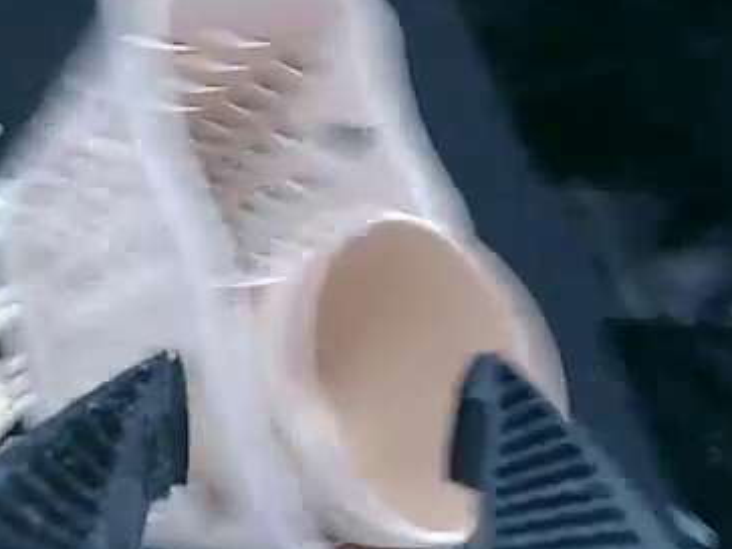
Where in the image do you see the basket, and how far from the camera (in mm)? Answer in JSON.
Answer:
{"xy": [228, 110], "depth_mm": 328}

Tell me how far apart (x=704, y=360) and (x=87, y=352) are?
835 millimetres

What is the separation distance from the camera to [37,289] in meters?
0.300

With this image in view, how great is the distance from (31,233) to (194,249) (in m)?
0.107

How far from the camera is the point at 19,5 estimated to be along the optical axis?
13.54 inches

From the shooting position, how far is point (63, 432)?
4.26 inches

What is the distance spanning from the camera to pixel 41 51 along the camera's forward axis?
34.5 centimetres

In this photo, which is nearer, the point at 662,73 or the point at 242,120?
the point at 242,120

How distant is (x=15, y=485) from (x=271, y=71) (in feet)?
0.772

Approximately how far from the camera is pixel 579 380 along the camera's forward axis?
1.567ft

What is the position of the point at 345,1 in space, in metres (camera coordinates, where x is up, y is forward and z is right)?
(0.090, 0.298, -0.006)

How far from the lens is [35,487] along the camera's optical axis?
0.327 feet

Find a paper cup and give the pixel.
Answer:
(404, 354)

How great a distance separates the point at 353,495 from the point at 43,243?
14.7 cm

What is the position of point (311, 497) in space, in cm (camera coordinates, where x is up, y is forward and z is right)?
(-5.2, 21.4, -1.3)

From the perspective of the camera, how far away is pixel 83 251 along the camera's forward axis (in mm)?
274

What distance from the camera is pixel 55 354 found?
29.4cm

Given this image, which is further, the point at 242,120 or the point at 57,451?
the point at 242,120
